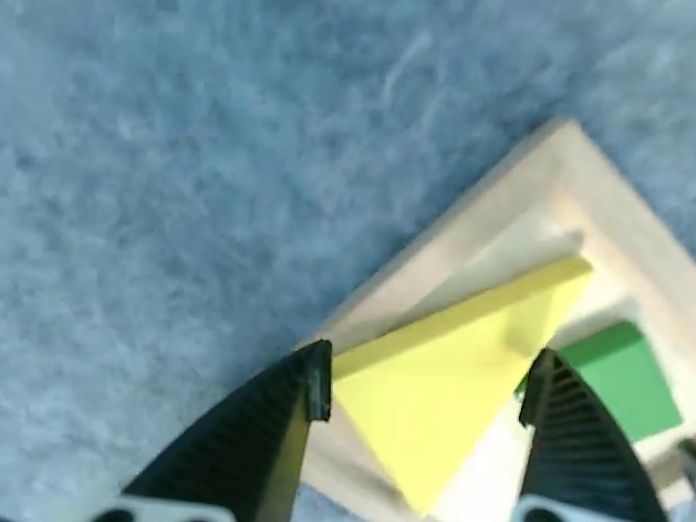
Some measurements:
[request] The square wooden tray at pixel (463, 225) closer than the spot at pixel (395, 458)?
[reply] Yes
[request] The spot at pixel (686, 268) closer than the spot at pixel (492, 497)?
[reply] Yes
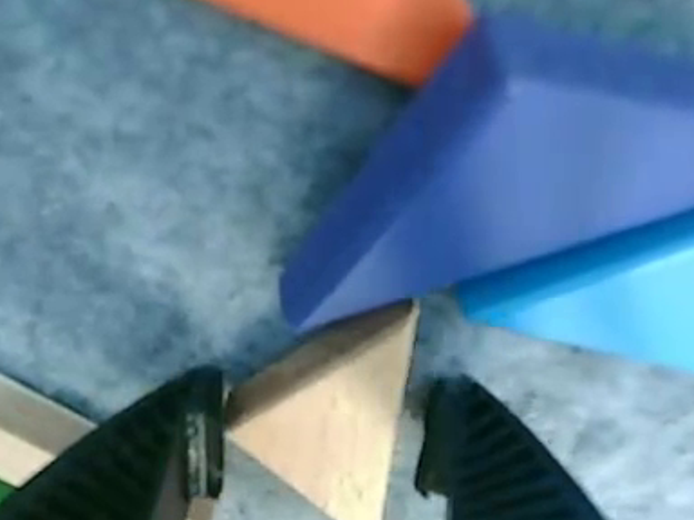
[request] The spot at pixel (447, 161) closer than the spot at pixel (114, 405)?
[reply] Yes
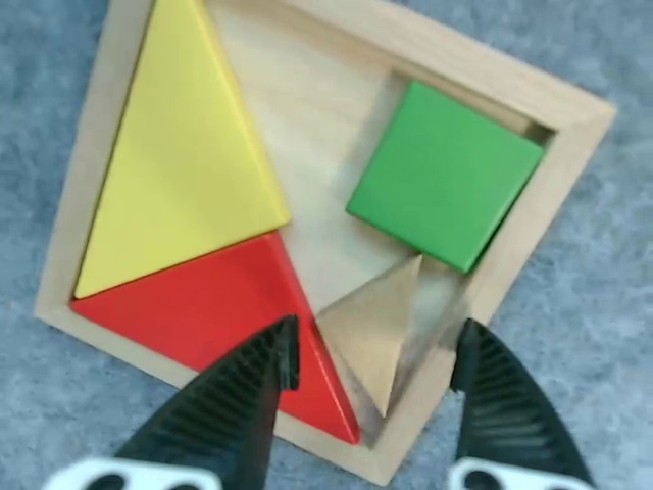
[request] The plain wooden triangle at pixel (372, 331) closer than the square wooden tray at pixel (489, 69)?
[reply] No
